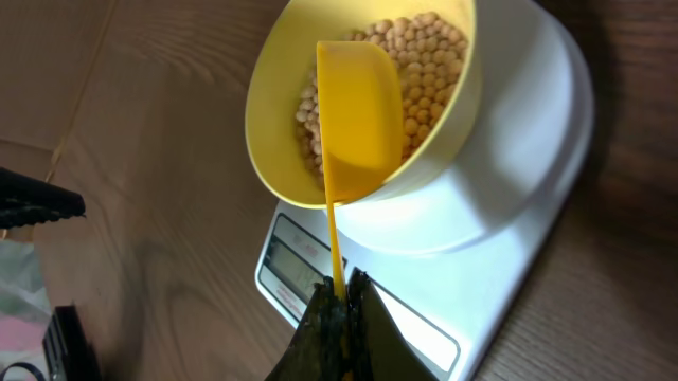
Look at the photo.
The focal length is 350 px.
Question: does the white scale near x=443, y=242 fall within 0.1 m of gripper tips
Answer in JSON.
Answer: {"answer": true}

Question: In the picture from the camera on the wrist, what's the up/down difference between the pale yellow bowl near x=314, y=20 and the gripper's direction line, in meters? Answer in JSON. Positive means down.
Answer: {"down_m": -0.077}

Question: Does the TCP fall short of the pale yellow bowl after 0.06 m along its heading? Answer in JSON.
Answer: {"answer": true}

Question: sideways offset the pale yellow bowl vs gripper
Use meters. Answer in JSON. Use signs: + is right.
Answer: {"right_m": -0.012}

